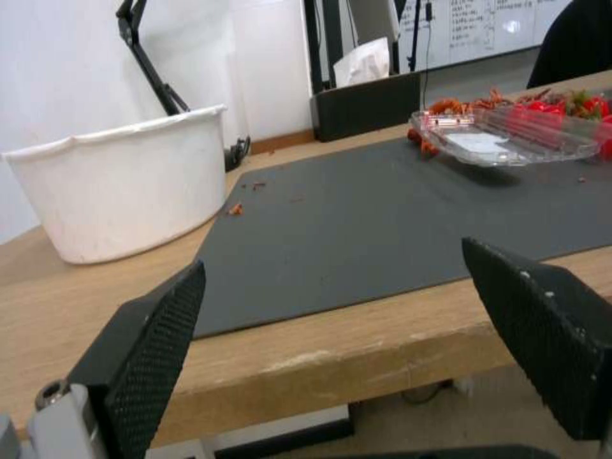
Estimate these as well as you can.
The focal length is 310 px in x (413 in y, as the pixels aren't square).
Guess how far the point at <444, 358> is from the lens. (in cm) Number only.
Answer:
14.6
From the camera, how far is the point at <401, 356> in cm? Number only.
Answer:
14.6
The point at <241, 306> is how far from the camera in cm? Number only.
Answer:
19.5
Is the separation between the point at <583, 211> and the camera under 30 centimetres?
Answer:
yep
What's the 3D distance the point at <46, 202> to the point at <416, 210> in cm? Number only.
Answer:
33.3
